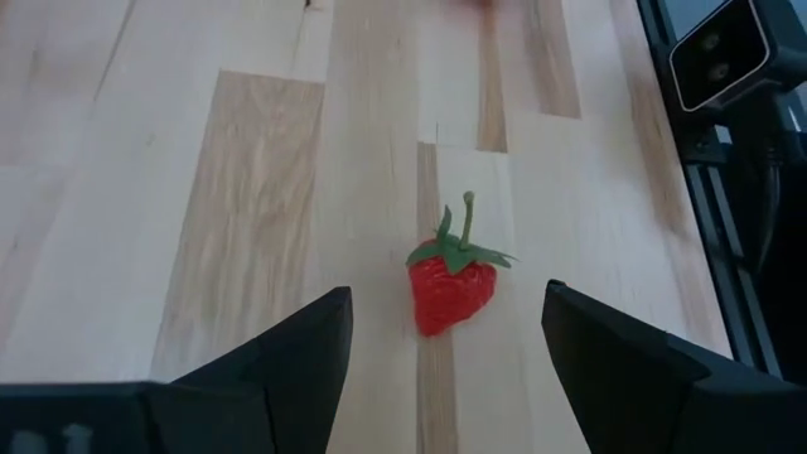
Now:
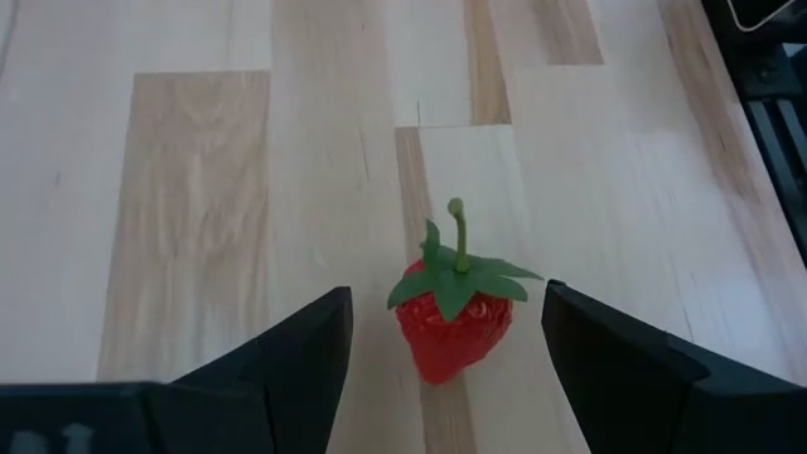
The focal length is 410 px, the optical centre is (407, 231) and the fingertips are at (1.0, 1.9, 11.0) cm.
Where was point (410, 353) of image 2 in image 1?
[413, 304]
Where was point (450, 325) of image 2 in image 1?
[450, 283]
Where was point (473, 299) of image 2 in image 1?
[470, 265]
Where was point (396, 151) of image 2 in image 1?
[417, 161]
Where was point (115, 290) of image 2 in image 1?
[187, 232]
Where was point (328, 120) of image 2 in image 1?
[366, 128]
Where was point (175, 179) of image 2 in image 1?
[243, 154]
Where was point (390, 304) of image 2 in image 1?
[407, 261]
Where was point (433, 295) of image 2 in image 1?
[441, 258]
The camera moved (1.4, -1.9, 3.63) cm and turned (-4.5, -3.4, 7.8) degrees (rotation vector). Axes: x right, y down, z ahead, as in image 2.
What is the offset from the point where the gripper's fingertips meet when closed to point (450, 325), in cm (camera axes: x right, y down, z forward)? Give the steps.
In image 1: (450, 283)
Lens distortion: small
With the camera's turn undone = (450, 283) rotated by (4.5, 3.4, -7.8) degrees = (479, 243)
Disparity in y = 243 - 325 = -82 px
Pixels from centre = 243 - 231 = 12 px
Depth = (focal length × move down - pixels from centre × move ahead) / disparity = (410 × (-1.9) - 12 × 3.63) / (-82) = (-779 - 43.56) / (-82) = -822.56 / (-82) = 10.0 cm
Right of the camera = (x - centre x) × depth / focal length = (450 - 407) × 10.0 / 410 = 1.0 cm
Down from the camera = (y - centre y) × depth / focal length = (325 - 231) × 10.0 / 410 = 2.3 cm
From the fingertips = (right, down, depth) - fingertips = (1.0, 2.3, 10.0) - (1.0, 1.9, 11.0) = (0.0, 0.4, -1.0) cm
If I closed now, would that point be between the fingertips? yes
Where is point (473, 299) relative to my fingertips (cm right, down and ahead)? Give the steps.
In image 1: (470, 265)
Lens distortion: small
With the camera's turn undone = (470, 265) rotated by (4.5, 3.4, -7.8) degrees = (497, 222)
Disparity in y = 222 - 299 = -77 px
Pixels from centre = 222 - 231 = -9 px
Depth = (focal length × move down - pixels from centre × move ahead) / disparity = (410 × (-1.9) - (-9) × 3.63) / (-77) = (-779 - (-32.67)) / (-77) = -746.33 / (-77) = 9.7 cm
Right of the camera = (x - centre x) × depth / focal length = (473 - 407) × 9.7 / 410 = 1.6 cm
Down from the camera = (y - centre y) × depth / focal length = (299 - 231) × 9.7 / 410 = 1.6 cm
From the fingertips = (right, down, depth) - fingertips = (1.6, 1.6, 9.7) - (1.0, 1.9, 11.0) = (0.6, -0.3, -1.3) cm
If I closed now, would that point be between the fingertips? yes
